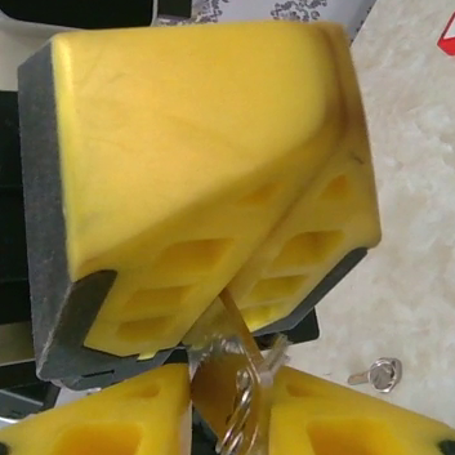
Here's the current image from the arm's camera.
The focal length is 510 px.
1. A list sorted from nearest to farthest from the camera puts the brass key at pixel x=248, y=366 before the loose silver key at pixel x=377, y=373. Is that order correct or wrong?
correct
2. If a scanner moves across this frame left to right, which of the brass key at pixel x=248, y=366 or the loose silver key at pixel x=377, y=373 gets scanned earlier?
the brass key
3. If this photo were mirrored by mistake, on which side of the brass key at pixel x=248, y=366 would the loose silver key at pixel x=377, y=373 appear, left or right?
left
